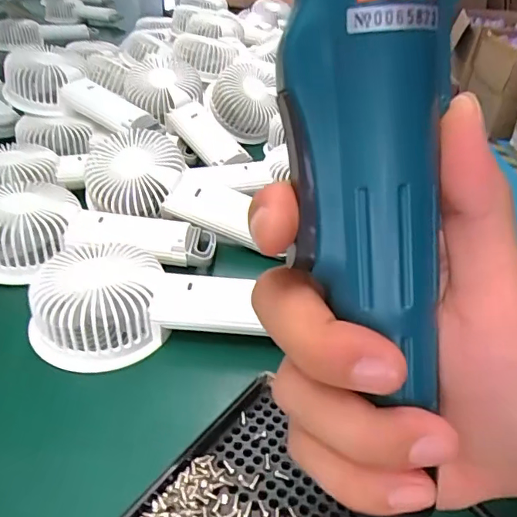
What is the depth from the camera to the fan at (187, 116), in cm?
49.5
